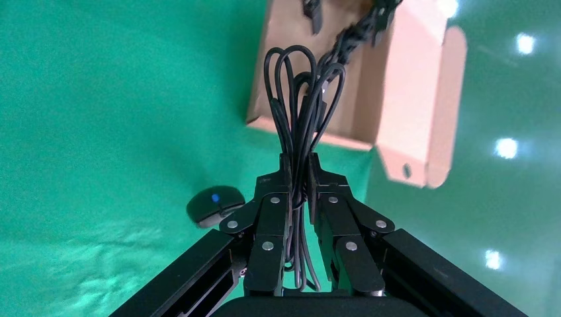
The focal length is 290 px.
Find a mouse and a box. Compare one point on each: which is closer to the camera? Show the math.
Mouse: at (217, 201), depth ≈ 37.1 cm
Box: at (396, 112), depth ≈ 49.6 cm
Compare the depths: 37.1 < 49.6
Answer: mouse
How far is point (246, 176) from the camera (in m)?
0.396
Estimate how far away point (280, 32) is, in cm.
40.7
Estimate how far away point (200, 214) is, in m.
0.361
